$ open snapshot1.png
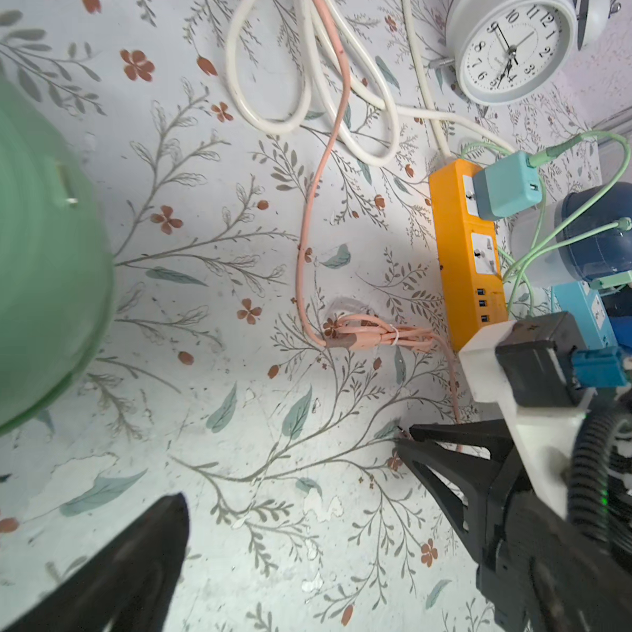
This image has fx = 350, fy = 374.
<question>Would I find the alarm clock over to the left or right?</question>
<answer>right</answer>
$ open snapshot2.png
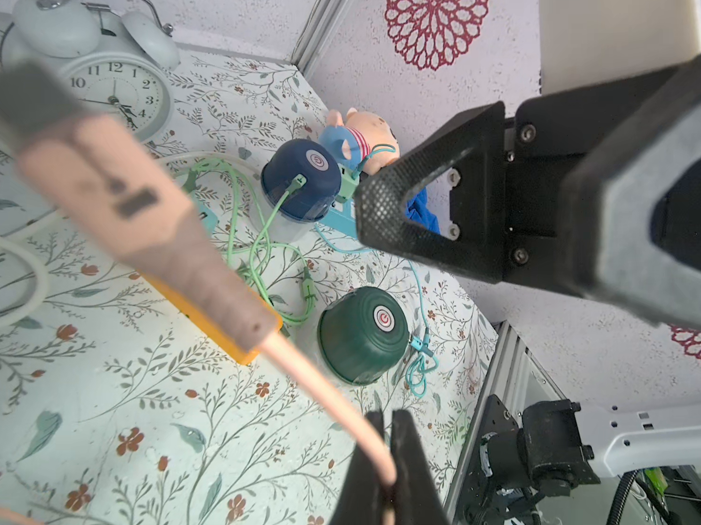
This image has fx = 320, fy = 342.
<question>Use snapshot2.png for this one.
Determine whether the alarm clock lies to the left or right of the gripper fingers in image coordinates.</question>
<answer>left</answer>
